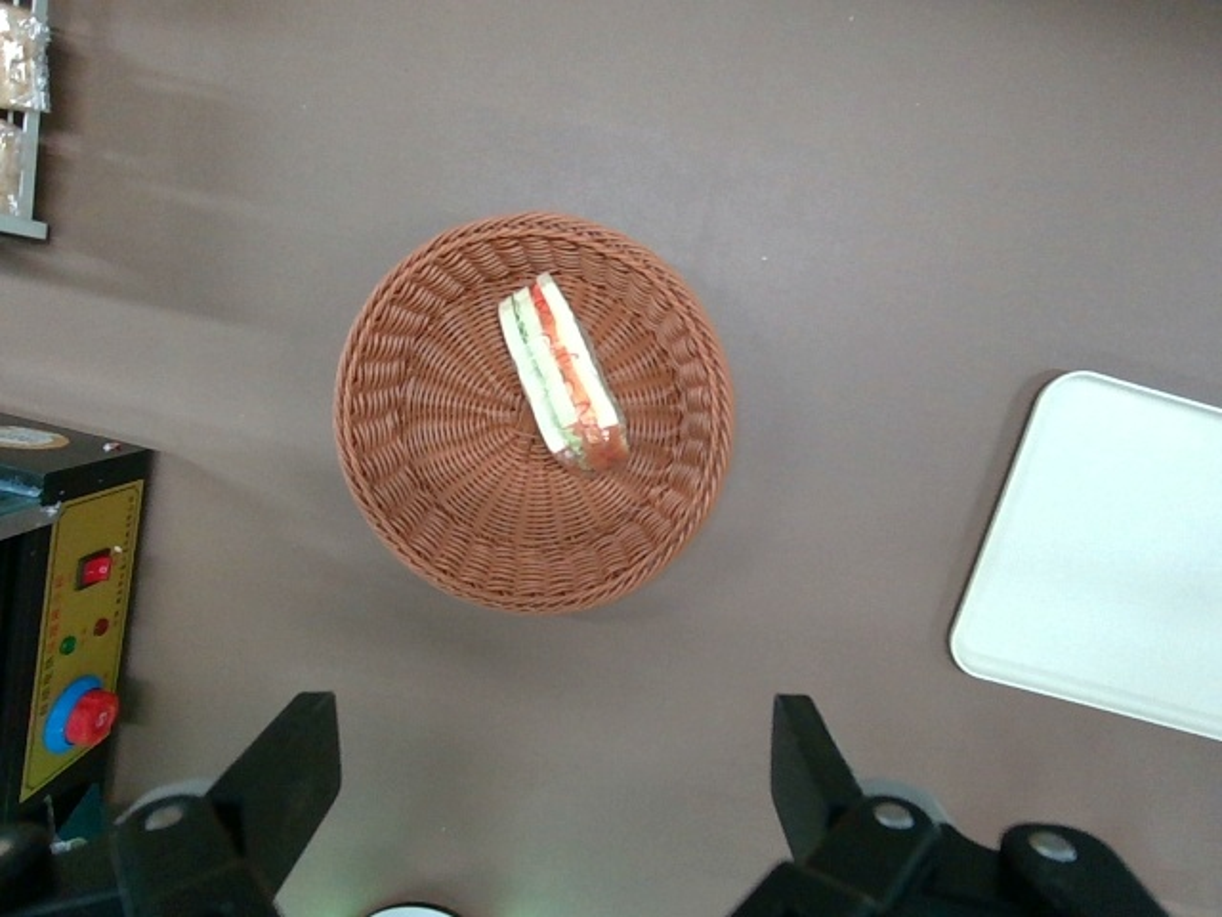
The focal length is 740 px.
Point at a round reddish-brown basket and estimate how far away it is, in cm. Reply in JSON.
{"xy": [430, 447], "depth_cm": 58.9}
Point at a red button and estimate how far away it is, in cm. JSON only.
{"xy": [94, 570], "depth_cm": 55.9}
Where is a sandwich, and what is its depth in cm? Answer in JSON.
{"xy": [560, 373], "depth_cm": 48.8}
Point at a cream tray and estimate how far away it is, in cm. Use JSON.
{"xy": [1119, 556], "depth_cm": 61.2}
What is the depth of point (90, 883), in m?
0.097
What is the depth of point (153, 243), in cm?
57.5
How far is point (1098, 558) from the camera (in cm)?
61.3
